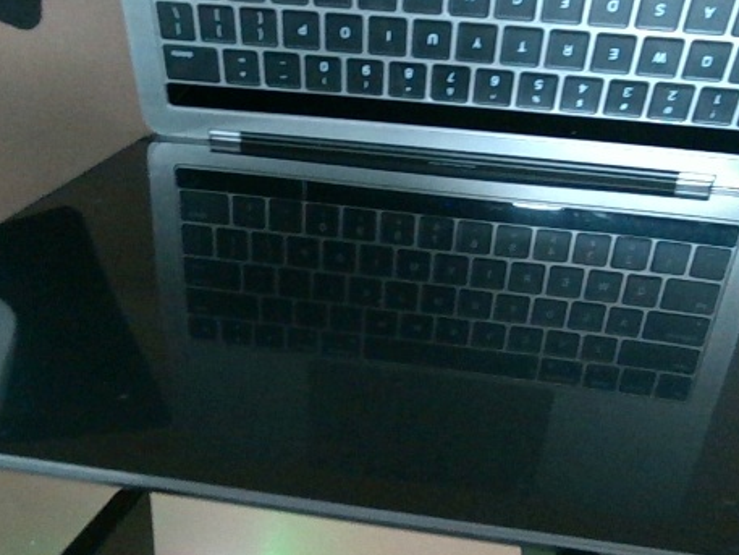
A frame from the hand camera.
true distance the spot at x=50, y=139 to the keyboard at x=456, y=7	22cm
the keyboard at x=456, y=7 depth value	25cm
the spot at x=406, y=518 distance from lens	12cm
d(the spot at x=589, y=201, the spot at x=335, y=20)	13cm
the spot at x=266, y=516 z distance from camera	49cm
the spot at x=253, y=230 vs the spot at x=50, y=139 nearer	the spot at x=253, y=230
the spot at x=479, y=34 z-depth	26cm
